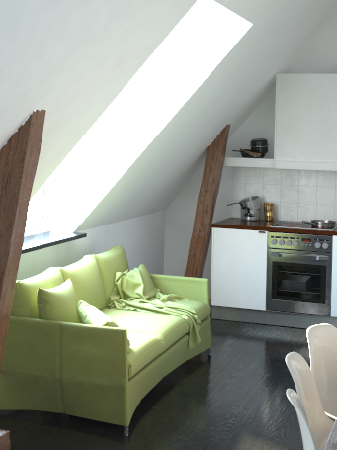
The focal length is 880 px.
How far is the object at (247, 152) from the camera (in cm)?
876.5
